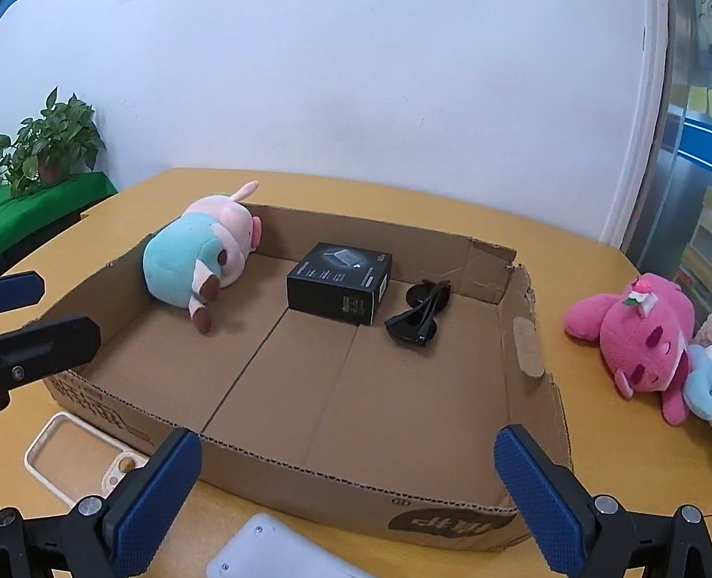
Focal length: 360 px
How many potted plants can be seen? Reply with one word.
One
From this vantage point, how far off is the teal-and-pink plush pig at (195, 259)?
0.340 meters
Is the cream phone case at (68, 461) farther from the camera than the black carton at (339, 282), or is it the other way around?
The black carton
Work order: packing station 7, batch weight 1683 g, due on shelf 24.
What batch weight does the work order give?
1683 g
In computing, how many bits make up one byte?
Eight bits
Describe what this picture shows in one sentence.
A shallow cardboard box on a wooden table holds a teal and pink plush toy, a small black box and a black folded object, with more plush toys to the right and blue-padded gripper fingers in the foreground.
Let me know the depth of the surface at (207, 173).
0.925 meters
